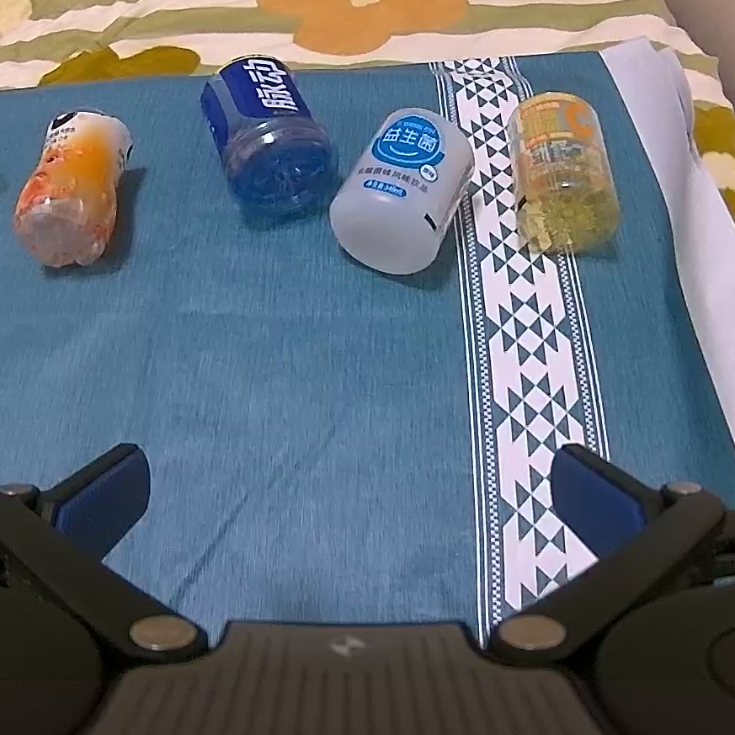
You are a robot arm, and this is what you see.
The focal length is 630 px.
Carrying the round blue logo to the blue cloth at [292, 390] means a horizontal move to the left in the frame.
Toward the blue cloth at [292, 390], the round blue logo must move in the image in this vertical direction: down.
